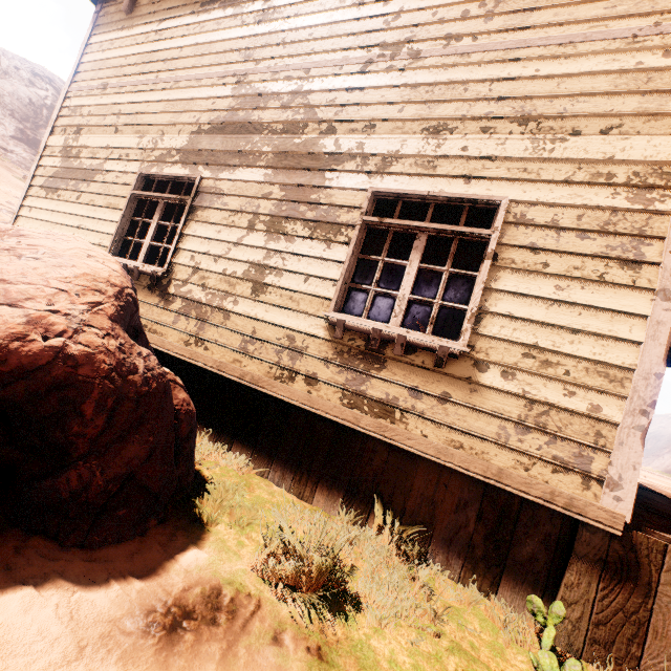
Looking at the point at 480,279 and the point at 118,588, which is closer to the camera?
the point at 118,588

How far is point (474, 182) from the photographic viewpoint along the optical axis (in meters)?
3.28

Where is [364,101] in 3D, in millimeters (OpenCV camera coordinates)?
(339, -2758, 3949)

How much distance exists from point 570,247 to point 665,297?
29.1 inches

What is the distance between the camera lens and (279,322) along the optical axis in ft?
12.5

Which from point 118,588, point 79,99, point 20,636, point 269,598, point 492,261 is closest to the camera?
point 20,636

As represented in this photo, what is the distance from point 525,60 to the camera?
10.9 ft

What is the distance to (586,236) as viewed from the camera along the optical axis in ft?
9.27

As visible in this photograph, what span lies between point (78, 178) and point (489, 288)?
7107mm

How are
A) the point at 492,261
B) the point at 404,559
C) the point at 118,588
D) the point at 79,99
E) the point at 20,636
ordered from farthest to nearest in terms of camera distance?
the point at 79,99 → the point at 492,261 → the point at 404,559 → the point at 118,588 → the point at 20,636

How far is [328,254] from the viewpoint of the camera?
3.74m

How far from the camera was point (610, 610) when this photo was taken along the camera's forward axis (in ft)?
7.62

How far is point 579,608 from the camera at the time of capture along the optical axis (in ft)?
7.82

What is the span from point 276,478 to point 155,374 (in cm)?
188

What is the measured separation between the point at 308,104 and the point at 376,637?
5.27 meters

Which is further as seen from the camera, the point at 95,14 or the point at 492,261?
the point at 95,14

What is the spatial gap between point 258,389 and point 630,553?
3.30m

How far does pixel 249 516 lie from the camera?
277 cm

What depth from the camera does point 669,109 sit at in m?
2.76

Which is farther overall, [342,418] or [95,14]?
[95,14]

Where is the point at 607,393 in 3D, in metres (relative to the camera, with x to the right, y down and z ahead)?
(2.08, 0.45, 2.57)

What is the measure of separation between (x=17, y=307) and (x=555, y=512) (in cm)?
388

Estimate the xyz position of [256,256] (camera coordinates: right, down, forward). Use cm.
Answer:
(-97, -97, 413)
